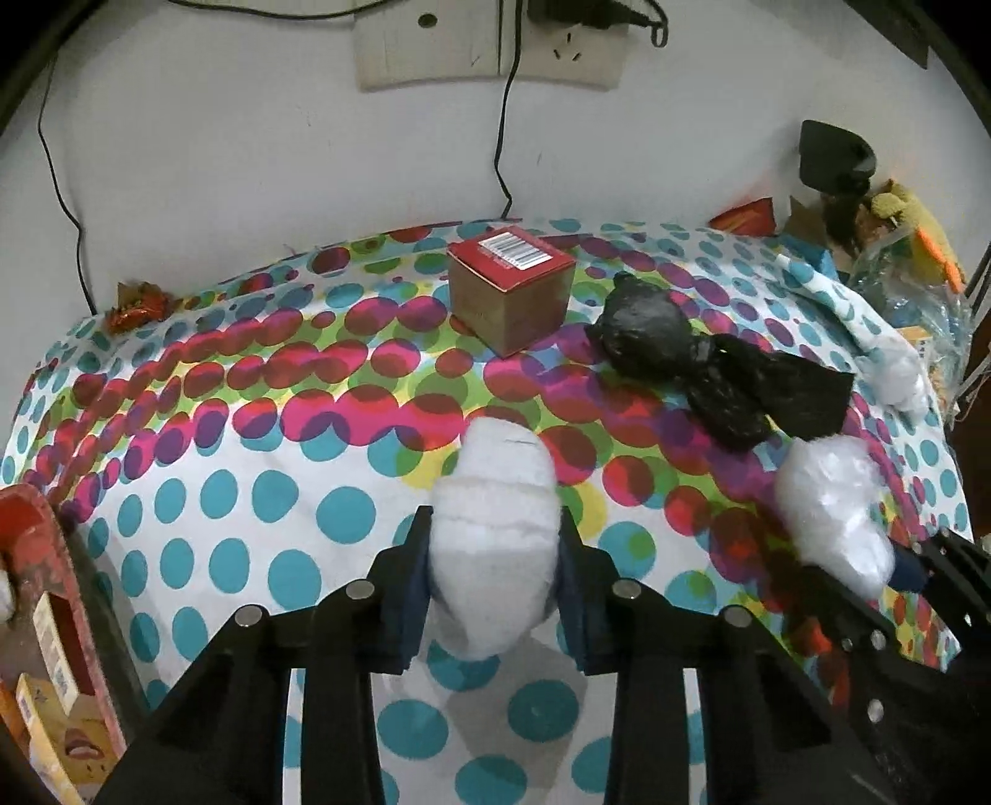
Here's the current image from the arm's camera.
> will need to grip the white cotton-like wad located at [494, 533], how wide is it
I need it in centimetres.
Somewhere near 3.6 centimetres.
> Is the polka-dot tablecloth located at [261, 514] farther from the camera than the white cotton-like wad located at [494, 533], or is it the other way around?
The more distant is the polka-dot tablecloth.
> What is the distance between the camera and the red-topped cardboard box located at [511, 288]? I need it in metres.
0.152 metres from the camera.
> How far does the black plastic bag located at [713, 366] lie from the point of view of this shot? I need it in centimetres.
Roughly 14.8 centimetres.
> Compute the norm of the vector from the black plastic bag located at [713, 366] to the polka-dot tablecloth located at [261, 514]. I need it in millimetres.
I'd say 207 millimetres.
